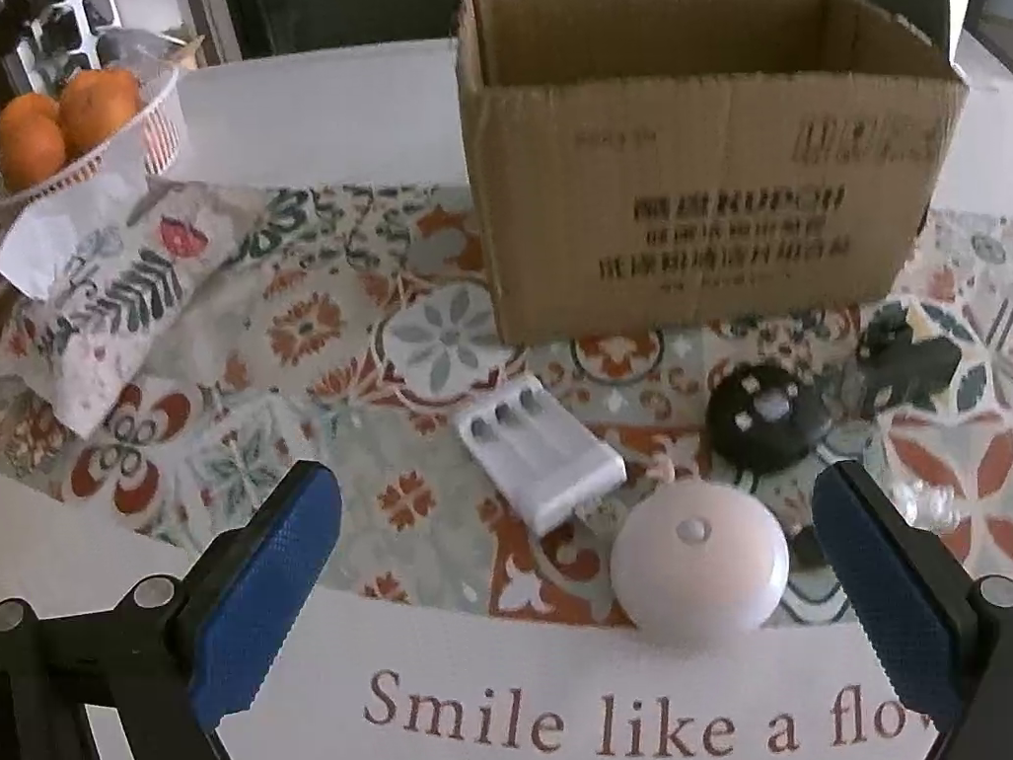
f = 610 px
### When adding a border on one side to centre the cardboard box seen at (679, 150), which side gets the border, left or right?
right

### If the cardboard box seen at (679, 150) were pushed a little toward the left edge of the frame, would it get farther from the centre?
no

### If the robot must push one through a tight opening, which is the safer choice, the cardboard box seen at (679, 150) or the white battery holder seen at (531, 444)?
the white battery holder

### Would recording the width of the white battery holder seen at (531, 444) in place of the width of the cardboard box seen at (679, 150) overestimate or underestimate the true width of the cardboard box seen at (679, 150)?
underestimate

